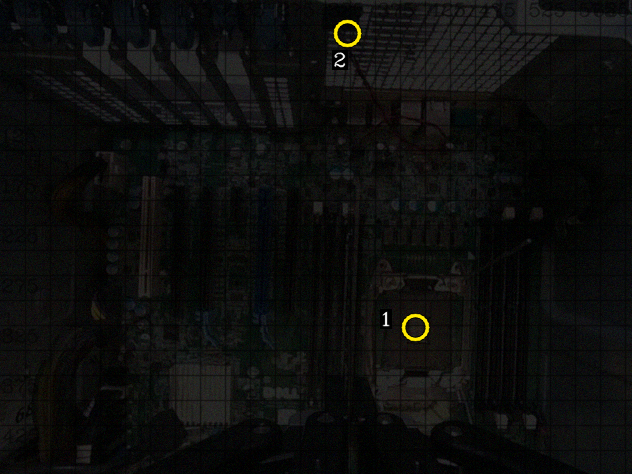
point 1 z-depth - 28.9 centimeters
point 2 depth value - 18.6 centimeters
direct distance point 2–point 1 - 20.2 centimeters
